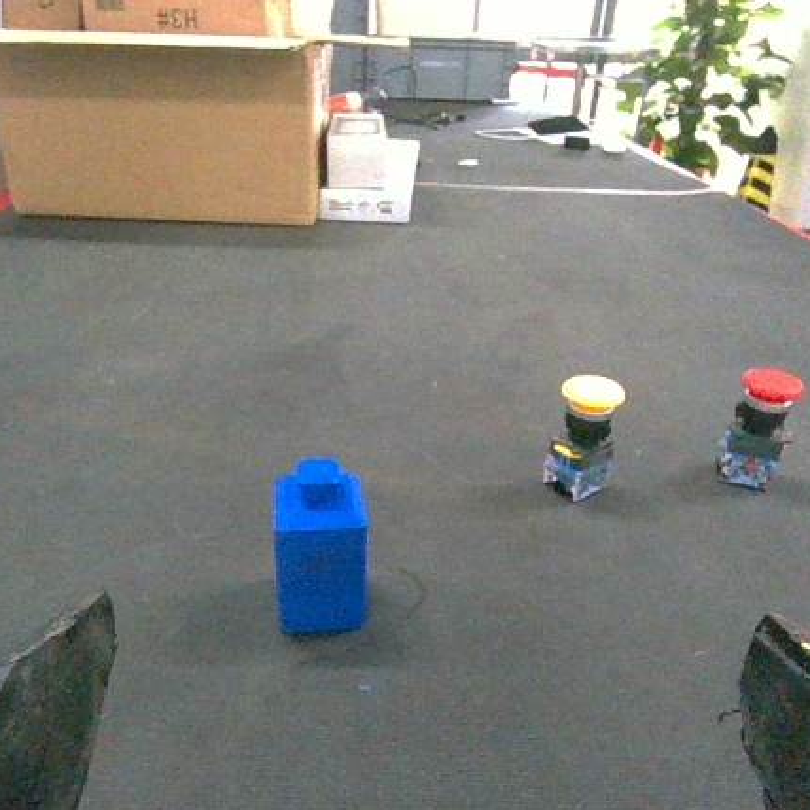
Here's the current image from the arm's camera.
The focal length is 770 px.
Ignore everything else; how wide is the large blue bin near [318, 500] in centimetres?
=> I'd put it at 4cm.
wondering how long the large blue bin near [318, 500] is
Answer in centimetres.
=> Best guess, 9cm.
